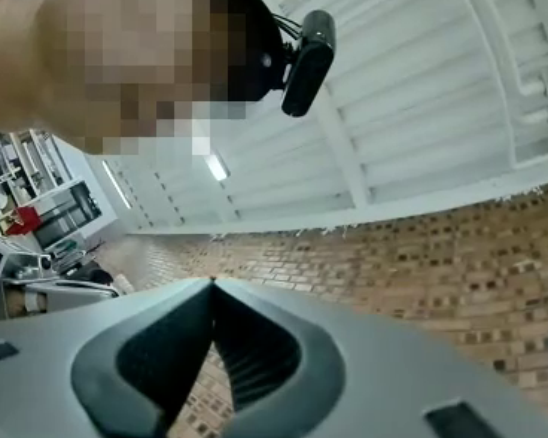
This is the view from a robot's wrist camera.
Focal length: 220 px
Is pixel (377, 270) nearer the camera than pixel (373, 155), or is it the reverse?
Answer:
pixel (377, 270)
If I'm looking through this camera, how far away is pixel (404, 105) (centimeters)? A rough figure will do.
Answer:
142 cm
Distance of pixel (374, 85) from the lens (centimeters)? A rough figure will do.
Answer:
143 cm
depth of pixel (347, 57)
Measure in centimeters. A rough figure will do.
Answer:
137 cm
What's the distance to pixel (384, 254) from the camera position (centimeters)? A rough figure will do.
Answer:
134 cm
